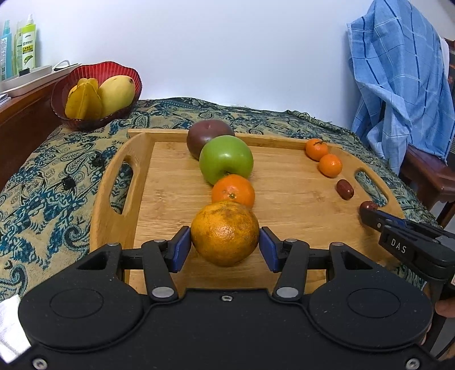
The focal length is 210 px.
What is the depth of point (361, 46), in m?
0.514
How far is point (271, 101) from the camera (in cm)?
65.8
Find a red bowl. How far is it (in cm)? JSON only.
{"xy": [101, 69], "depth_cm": 42.2}
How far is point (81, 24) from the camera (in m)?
0.402
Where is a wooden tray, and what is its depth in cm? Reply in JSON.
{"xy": [299, 216], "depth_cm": 22.5}
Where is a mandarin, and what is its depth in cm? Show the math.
Pixel: (233, 191)
Edge pixels: (213, 187), (254, 193)
Apparent span = √((254 - 213)² + (193 - 187)²) = 41 px
True span ≈ 3.9 cm
Depth = focal length · true span / apparent span = 210 · 3.9 / 41 = 20.0 cm
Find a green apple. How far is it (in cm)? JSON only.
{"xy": [226, 162], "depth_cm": 20.8}
